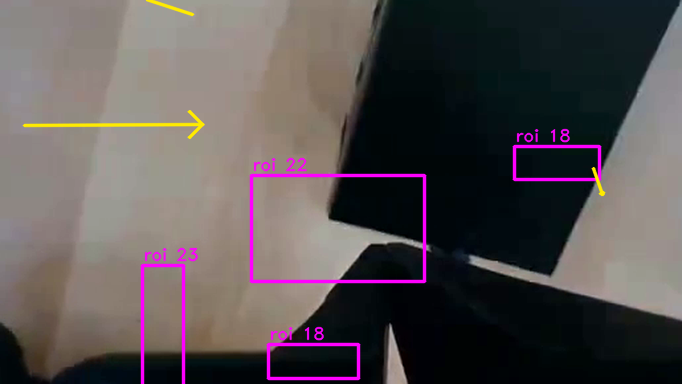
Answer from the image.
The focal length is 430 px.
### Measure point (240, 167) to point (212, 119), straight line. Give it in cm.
1.7 centimetres

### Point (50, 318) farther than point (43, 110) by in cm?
2.3 centimetres

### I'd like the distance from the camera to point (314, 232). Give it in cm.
14.4 centimetres

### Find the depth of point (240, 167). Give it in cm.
13.8 centimetres

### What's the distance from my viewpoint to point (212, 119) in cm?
13.4 centimetres

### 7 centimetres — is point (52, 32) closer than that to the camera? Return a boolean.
false

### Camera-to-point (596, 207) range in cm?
14.1 centimetres

